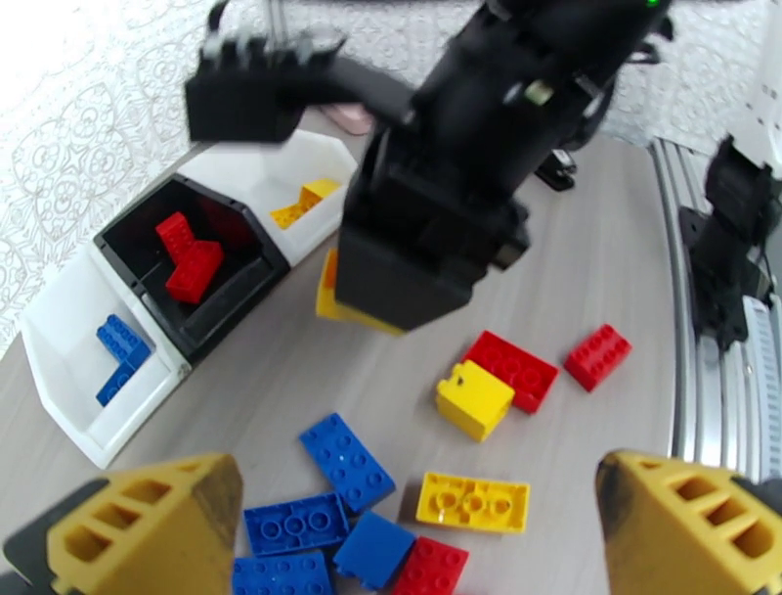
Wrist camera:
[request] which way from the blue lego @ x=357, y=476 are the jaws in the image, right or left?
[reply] right
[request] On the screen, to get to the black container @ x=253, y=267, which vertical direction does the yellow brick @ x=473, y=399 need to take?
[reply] up
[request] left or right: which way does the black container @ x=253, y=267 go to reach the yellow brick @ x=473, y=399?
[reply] right
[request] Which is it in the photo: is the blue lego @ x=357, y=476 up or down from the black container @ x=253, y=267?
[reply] down
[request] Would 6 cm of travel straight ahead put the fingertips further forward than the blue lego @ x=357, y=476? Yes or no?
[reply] no
